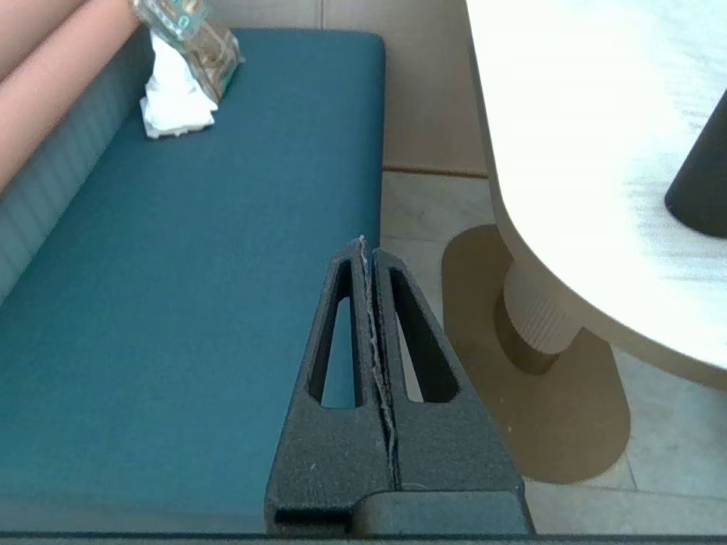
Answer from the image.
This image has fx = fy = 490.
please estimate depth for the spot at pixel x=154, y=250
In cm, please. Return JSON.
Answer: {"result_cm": 75.1}
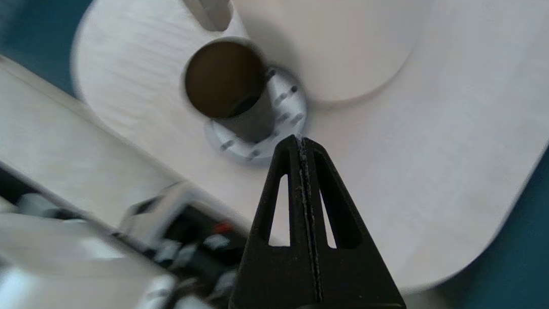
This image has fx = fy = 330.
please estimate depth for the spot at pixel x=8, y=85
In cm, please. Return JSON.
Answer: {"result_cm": 148.4}
